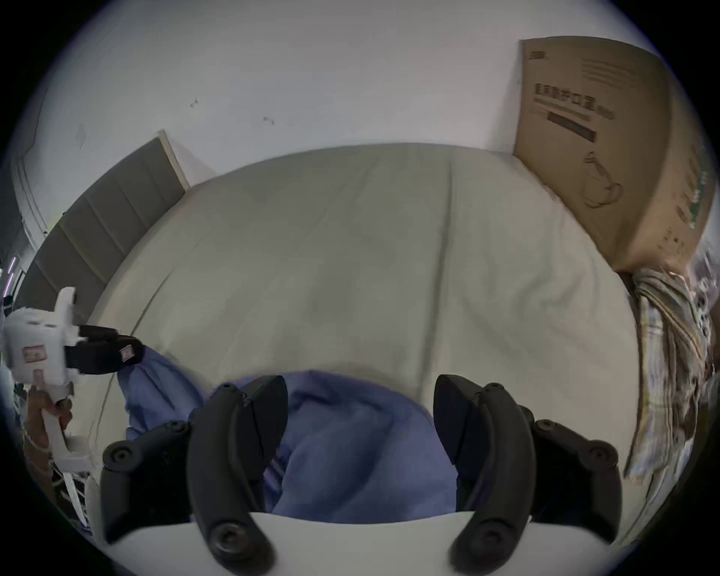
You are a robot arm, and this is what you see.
What is the distance between the surface at 281,205 and the surface at 342,118, measured point to point? [inches] Number only.
18.4
Can you tell how far the surface at 342,118 is from the camera? [inches] Number only.
23.2
Could you estimate how far the surface at 273,425 is from the camera? [inches] Number only.
3.2
Work out how far the surface at 211,219 is from the camera's viewpoint. [inches] Number only.
17.3
Kindly provide the distance between the surface at 273,425 and the surface at 409,331. [inches] Number only.
6.1
Find the distance between the surface at 281,205 and the camera. [inches] Number only.
16.0
